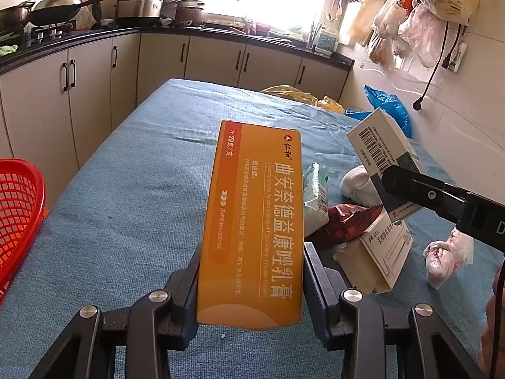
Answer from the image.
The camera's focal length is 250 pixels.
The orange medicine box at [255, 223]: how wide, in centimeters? 4.5 cm.
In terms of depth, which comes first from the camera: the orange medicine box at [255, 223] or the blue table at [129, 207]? The orange medicine box.
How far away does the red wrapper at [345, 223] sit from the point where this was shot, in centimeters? 16.8 cm.
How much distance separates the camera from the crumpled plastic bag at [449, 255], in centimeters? 18.1 cm.
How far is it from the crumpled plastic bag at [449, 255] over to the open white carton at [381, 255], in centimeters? 9.4 cm.
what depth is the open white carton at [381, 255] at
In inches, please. 6.8 in.
